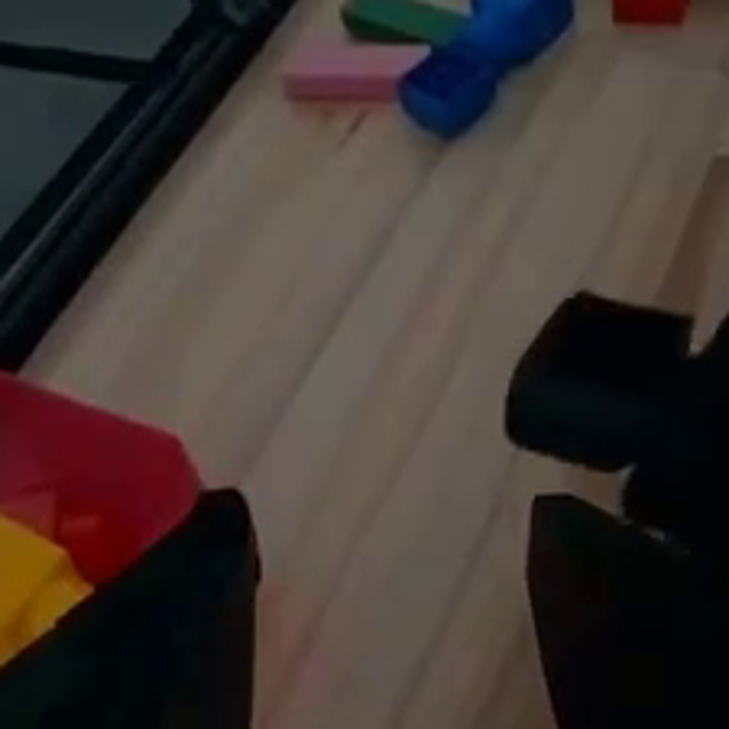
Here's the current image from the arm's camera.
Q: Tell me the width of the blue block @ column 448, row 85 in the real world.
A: 4.1 cm
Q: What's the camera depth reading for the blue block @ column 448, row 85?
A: 47.8 cm
